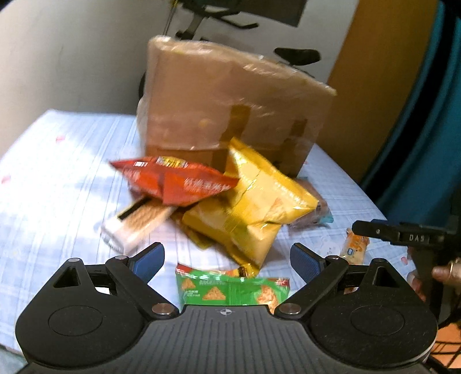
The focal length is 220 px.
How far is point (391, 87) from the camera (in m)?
0.544
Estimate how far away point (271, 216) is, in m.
0.224
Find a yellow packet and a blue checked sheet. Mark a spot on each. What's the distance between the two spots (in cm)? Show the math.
Yellow packet: at (245, 217), depth ≈ 22.2 cm
Blue checked sheet: at (60, 187), depth ≈ 26.6 cm
Offset across the image ≈ 28.8 cm
Depth offset = 26.6 - 22.2 = 4.4 cm
Distance = √(offset across the image² + depth offset²) = √(28.8² + 4.4²) = 29.1 cm
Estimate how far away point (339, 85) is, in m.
0.645
